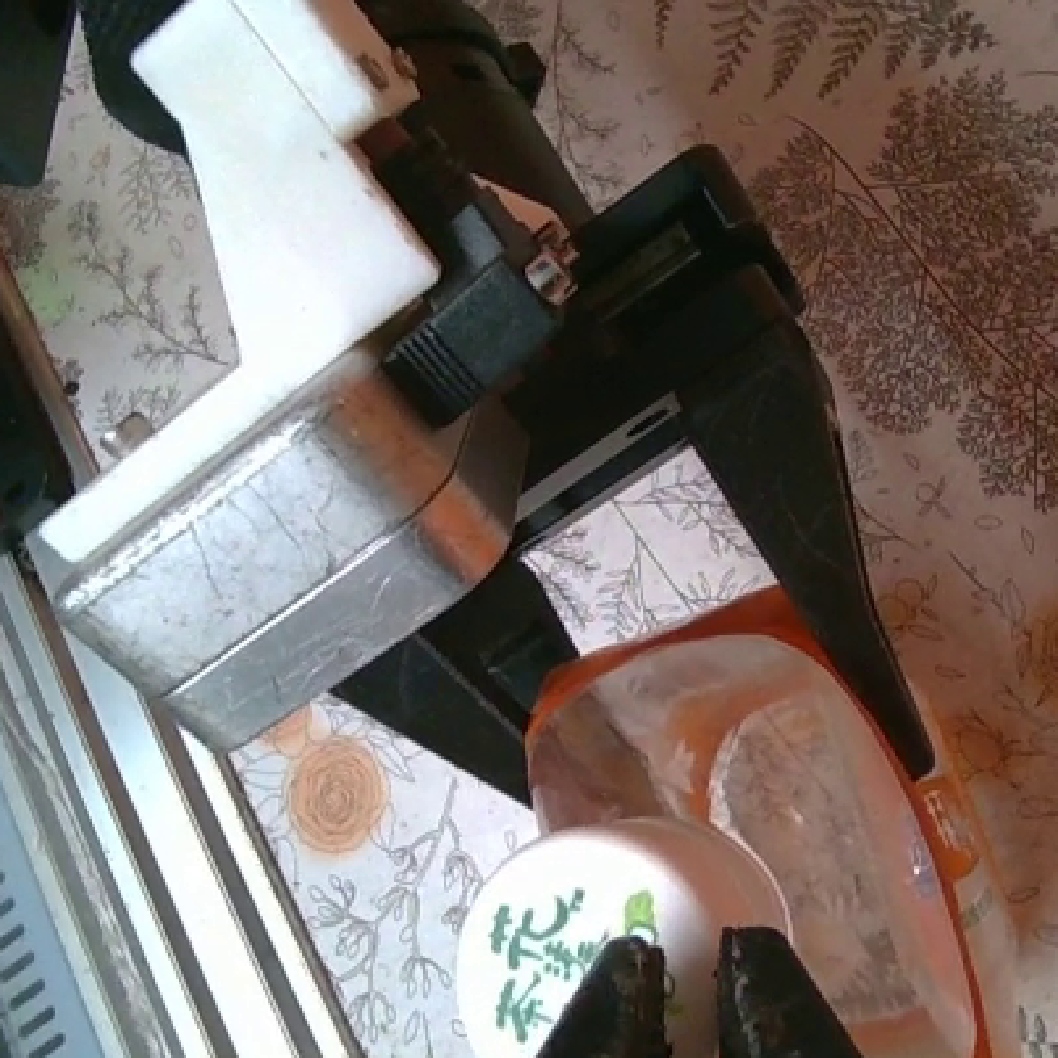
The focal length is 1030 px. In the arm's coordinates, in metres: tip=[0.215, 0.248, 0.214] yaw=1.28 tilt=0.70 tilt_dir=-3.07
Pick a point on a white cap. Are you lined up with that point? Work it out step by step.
White cap: pixel (565, 951)
Where the gripper would land if lowered vertically: (694, 982)
Gap right in the image ≈ -0.013 m
Gap up in the image ≈ 0.002 m
Image right, in the arm's axes = (cos(yaw), sin(yaw)) = (cos(1.28), sin(1.28)) = (0.287, 0.958)
Image up, in the arm's axes = (-sin(yaw), cos(yaw)) = (-0.958, 0.287)
Move = gap right × image right + gap up × image up = -0.013 × (0.287, 0.958) + 0.002 × (-0.958, 0.287) = (-0.006, -0.012) m
New position = tip + move = (0.215, 0.248) + (-0.006, -0.012) = (0.209, 0.236) m
Distance to move = √((-0.006)² + (-0.012)²) = 0.013 m
Lined up (within 0.02 m)? 0.013 < 0.02, so yes
